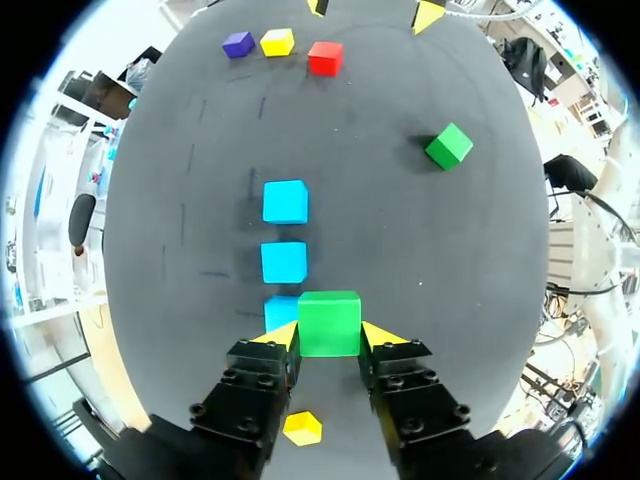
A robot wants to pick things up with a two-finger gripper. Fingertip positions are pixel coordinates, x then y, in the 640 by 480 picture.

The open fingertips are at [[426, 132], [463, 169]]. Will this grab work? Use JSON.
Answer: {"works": true}

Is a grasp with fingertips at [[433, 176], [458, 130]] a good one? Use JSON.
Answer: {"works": true}

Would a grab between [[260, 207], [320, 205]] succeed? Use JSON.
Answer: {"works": true}

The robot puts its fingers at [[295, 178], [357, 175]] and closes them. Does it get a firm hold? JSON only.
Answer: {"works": false, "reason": "finger_hits_object"}

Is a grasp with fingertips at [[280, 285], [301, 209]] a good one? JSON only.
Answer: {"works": false, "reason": "blocked"}

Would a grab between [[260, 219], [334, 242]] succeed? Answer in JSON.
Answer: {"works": false, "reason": "slips"}

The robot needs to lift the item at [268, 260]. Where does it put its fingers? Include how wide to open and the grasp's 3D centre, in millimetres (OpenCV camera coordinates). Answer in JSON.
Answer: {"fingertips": [[259, 260], [319, 260]], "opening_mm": 52, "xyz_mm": [-34, 14, 173]}

